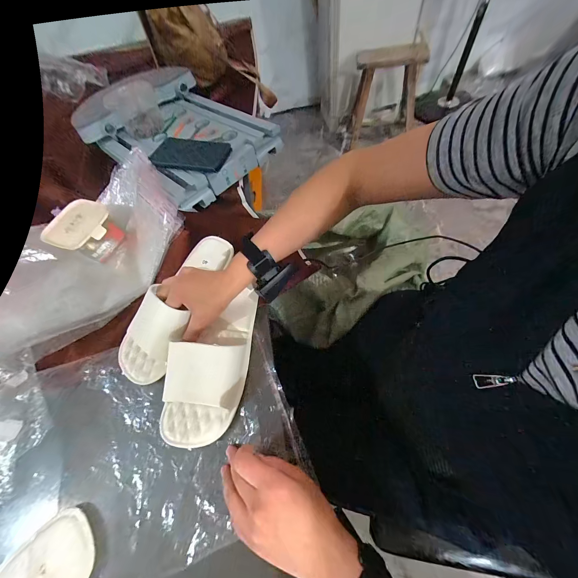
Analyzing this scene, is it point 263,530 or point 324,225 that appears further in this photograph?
point 324,225

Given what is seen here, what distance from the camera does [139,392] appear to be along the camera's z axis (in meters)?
0.374

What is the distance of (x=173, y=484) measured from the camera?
0.314 metres

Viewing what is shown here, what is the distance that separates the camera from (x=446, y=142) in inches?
9.41

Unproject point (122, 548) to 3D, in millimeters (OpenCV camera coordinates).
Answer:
(-195, 304, 290)

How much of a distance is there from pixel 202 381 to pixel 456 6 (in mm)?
2459

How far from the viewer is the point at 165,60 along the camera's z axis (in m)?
0.848

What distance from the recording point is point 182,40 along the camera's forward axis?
775 millimetres

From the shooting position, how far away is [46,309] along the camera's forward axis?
1.429ft

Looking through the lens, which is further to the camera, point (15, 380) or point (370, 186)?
point (15, 380)

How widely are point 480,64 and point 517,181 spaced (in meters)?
2.687

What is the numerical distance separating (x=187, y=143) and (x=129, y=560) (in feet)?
2.260

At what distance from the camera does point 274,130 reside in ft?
1.924

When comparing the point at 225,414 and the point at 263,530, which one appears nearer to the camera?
the point at 263,530

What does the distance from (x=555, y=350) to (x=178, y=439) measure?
40.5 cm

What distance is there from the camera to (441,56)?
1.830 metres

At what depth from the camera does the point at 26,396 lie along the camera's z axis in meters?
0.383

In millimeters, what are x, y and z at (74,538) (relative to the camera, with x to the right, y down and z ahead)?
(-258, 300, 298)

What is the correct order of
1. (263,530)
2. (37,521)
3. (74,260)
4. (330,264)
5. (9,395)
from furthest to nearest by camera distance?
(330,264), (74,260), (9,395), (37,521), (263,530)

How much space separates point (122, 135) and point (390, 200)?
0.695m

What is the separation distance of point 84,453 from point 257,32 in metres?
2.504

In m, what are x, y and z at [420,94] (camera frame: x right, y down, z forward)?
(1.147, -1.692, 2.155)

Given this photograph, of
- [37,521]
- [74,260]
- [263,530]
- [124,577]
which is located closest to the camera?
[263,530]
